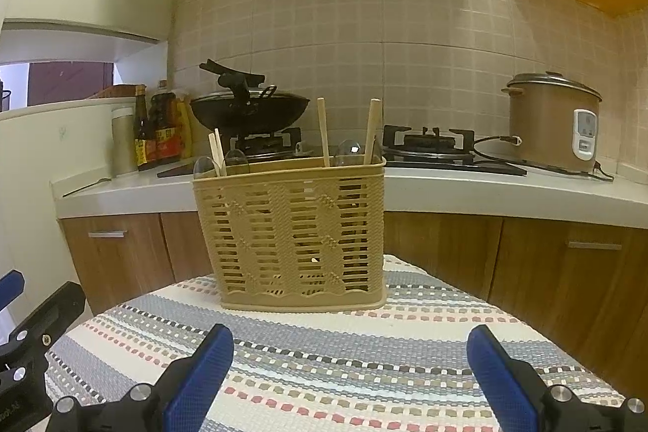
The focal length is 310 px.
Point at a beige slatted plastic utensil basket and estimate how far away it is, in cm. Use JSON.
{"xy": [292, 236], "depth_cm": 27.3}
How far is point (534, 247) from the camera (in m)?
0.439
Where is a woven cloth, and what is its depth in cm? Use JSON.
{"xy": [354, 422], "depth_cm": 18.4}
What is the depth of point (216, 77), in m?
0.894
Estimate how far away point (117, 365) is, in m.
0.218
